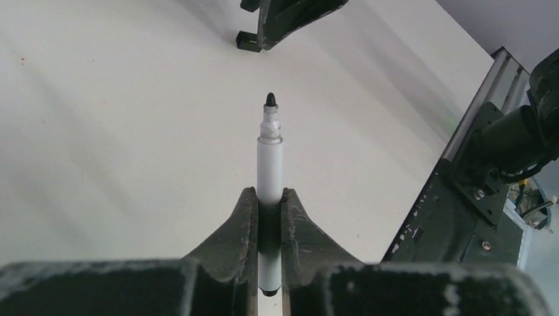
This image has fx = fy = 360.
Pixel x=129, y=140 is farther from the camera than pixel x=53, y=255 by 2.0 inches.
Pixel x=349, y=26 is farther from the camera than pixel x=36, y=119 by 8.6 inches.
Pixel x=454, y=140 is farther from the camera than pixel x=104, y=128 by 7.2 inches.
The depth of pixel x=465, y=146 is 16.1 inches.
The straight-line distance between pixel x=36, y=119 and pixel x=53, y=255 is 3.4 inches.
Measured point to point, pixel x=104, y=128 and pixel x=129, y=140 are 0.7 inches apart.
